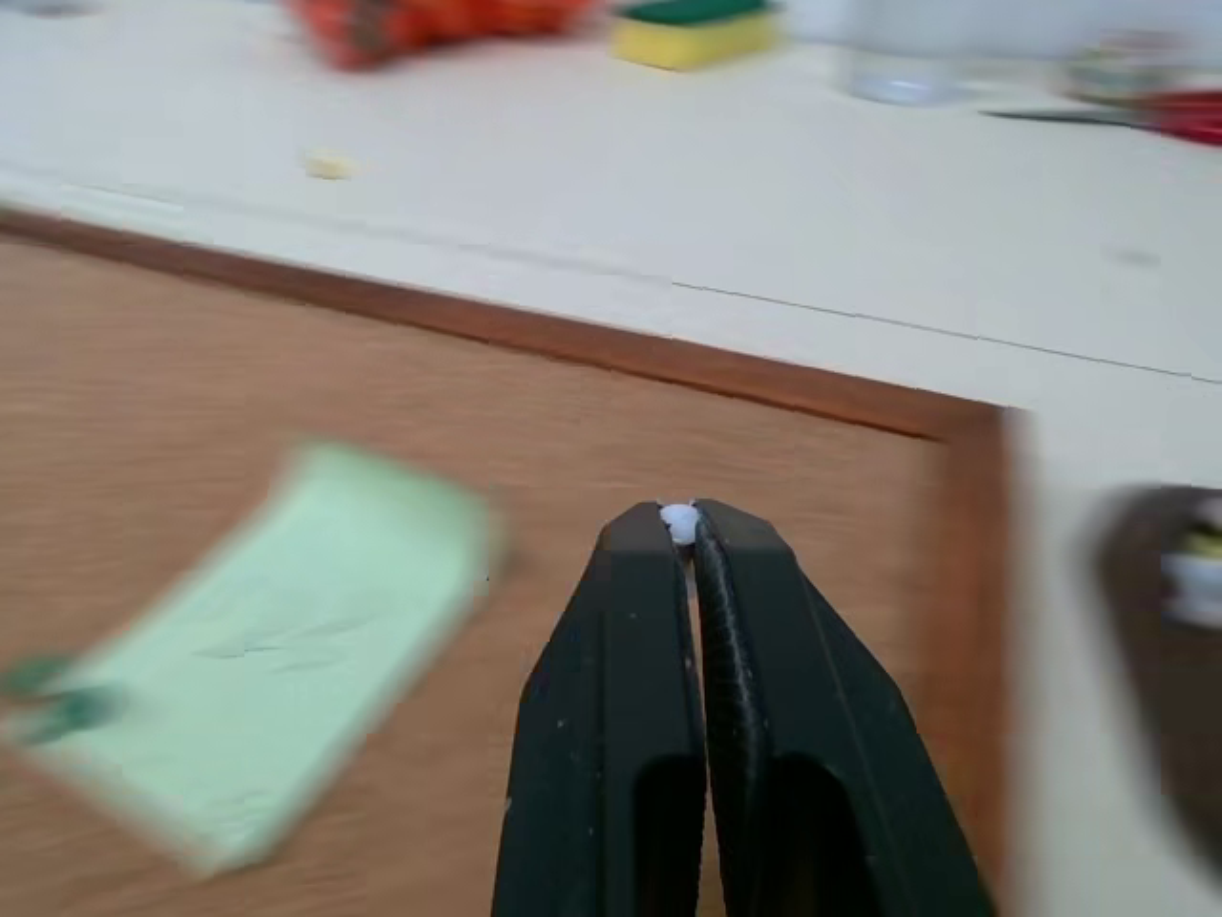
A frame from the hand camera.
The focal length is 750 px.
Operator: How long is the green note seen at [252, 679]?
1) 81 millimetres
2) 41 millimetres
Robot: 1
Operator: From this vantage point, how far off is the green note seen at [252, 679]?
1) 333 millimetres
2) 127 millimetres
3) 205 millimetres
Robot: 2
